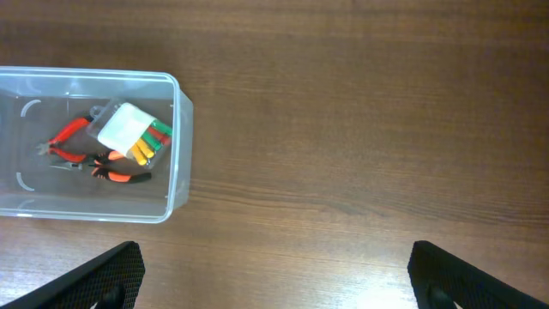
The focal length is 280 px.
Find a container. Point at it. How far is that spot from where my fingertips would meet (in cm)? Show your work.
Where the fingertips would meet: at (271, 256), depth ≈ 9.5 cm
Container: at (48, 95), depth ≈ 44.8 cm
Ahead = object depth − fingertip depth = 44.8 − 9.5 = 35.3 cm
Right of the fingertips ≈ -36.3 cm
Down from the fingertips ≈ -12.9 cm
Total distance = √(ahead² + right² + down²) = √(35.3² + (-36.3)² + (-12.9)²) = 52.3 cm
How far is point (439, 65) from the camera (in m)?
0.433
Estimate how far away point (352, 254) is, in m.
0.424
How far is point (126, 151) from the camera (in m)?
0.397
